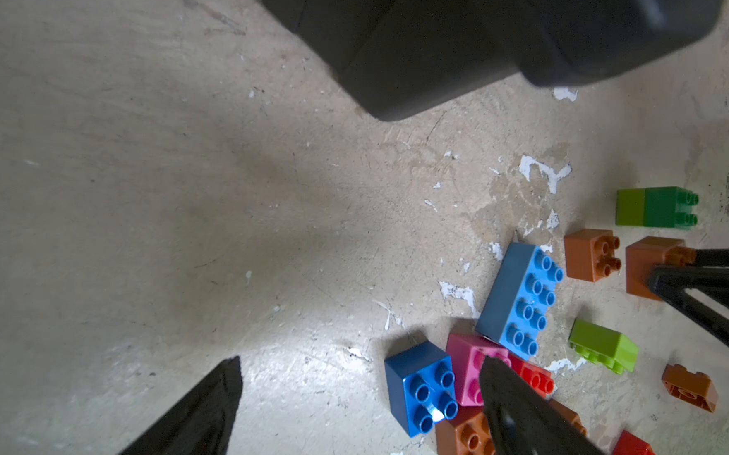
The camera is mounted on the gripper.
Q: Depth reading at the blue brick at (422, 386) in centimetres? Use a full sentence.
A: From the lens, the blue brick at (422, 386) is about 14.2 centimetres away.
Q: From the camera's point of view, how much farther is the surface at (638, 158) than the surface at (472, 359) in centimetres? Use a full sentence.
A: Taking the surface at (472, 359) as the reference, the surface at (638, 158) is farther away by 10.8 centimetres.
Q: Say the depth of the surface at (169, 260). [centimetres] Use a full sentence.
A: The scene depth at the surface at (169, 260) is 11.4 centimetres.
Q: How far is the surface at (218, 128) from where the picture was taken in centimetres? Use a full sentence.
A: The surface at (218, 128) appears at a camera distance of 11.9 centimetres.
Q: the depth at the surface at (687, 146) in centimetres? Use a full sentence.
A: Measured from the camera, the surface at (687, 146) is 31.6 centimetres away.
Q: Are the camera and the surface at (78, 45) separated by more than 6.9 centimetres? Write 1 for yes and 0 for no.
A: 1
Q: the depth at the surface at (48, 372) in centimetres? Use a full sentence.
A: The surface at (48, 372) appears at a camera distance of 10.1 centimetres.
